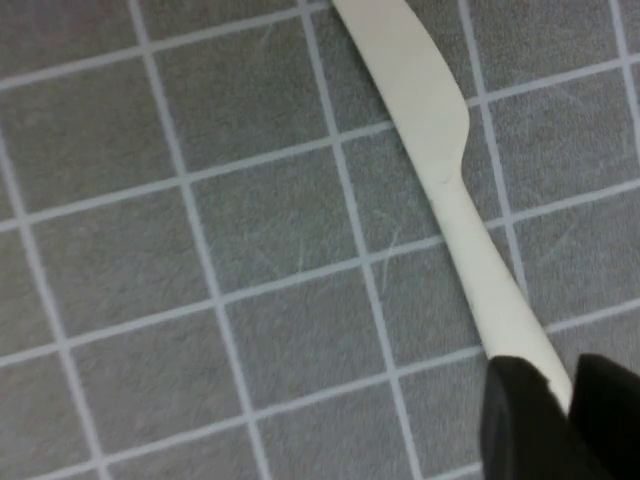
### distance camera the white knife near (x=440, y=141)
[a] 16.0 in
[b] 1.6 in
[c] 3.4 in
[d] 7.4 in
[d]

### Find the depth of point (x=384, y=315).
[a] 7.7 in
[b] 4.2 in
[a]

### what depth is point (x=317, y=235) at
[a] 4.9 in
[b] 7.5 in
[b]

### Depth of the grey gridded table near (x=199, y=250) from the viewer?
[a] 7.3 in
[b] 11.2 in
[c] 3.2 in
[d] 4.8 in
[a]

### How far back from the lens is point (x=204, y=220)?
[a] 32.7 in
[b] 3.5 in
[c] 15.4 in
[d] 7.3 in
[d]

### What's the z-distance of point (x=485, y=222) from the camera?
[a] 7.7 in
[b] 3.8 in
[a]

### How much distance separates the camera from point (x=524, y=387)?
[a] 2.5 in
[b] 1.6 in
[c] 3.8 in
[c]

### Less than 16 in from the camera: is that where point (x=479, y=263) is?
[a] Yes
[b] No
[a]

